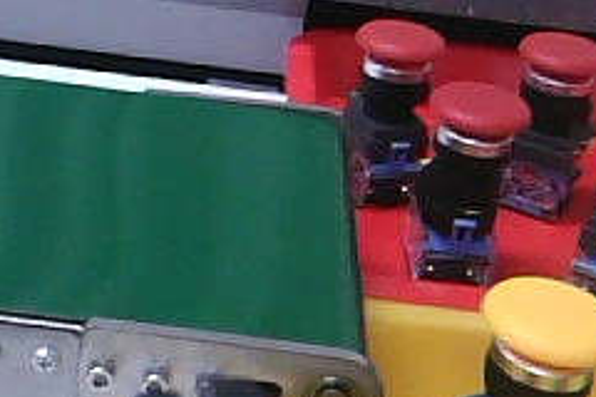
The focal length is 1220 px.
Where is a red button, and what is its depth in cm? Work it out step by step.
Location: (480, 112)
Edges: (432, 105), (529, 116)
Size in the image = sqrt((529 - 432)^2 + (116 - 105)^2) = 98 px
Physical size: about 3.5 cm
Distance from the camera = focal length * physical size / size in the image = 1220 * 3.5 / 98 = 43.6 cm
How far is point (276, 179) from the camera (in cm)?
40.8
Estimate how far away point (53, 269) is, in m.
0.345
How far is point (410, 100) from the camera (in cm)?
51.8
